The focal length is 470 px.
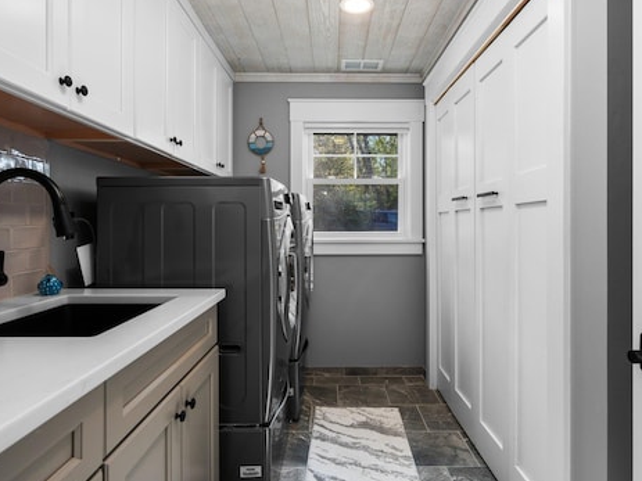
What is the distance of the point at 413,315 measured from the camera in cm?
376

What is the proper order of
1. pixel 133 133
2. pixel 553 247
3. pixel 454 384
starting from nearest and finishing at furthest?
pixel 553 247 → pixel 133 133 → pixel 454 384

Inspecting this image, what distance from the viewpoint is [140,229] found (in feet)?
6.43

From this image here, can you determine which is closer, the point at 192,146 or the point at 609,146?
the point at 609,146

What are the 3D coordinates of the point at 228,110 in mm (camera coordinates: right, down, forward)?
(-695, -978, 3520)

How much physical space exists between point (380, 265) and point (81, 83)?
8.89ft

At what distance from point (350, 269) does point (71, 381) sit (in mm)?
3017

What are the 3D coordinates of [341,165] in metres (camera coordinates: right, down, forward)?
(0.17, -0.62, 3.86)

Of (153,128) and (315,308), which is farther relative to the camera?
(315,308)

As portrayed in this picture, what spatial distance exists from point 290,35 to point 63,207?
78.9 inches

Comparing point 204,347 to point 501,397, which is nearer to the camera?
point 204,347

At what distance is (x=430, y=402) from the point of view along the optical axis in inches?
125

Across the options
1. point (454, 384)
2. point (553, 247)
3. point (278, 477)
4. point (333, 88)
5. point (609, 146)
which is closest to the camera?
point (609, 146)

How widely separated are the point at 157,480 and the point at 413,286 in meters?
2.75

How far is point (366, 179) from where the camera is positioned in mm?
3835

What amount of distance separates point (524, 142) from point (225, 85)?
232cm

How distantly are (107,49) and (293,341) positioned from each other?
5.48 feet

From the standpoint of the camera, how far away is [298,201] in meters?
2.71

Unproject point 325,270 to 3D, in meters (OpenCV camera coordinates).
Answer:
(0.03, 0.24, 3.77)

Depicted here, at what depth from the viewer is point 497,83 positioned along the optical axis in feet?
7.00

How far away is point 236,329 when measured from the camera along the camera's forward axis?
6.40 feet

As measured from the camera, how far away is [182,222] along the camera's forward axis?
1.95 meters

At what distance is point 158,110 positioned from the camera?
81.3 inches
